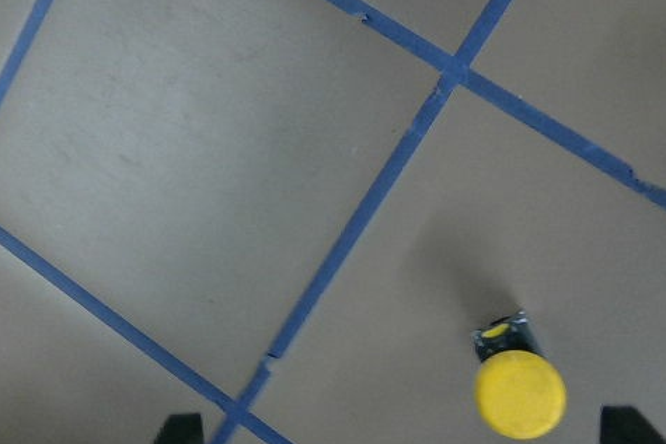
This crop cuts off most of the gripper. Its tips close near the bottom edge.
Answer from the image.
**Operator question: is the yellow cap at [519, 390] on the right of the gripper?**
yes

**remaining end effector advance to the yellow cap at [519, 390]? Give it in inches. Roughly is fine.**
5

